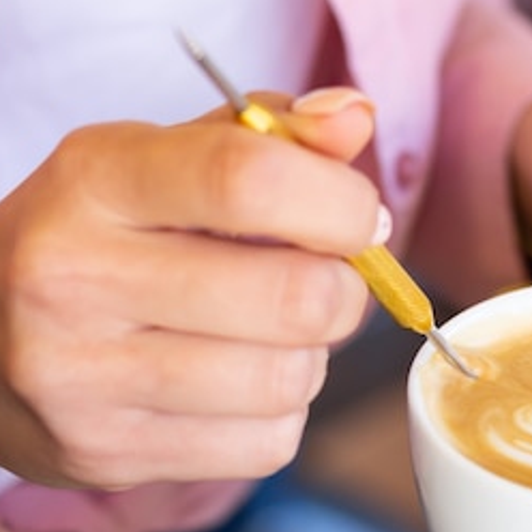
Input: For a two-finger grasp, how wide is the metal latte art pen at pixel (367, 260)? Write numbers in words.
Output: One centimetre.
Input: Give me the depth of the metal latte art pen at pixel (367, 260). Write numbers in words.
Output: Fifty-seven centimetres.
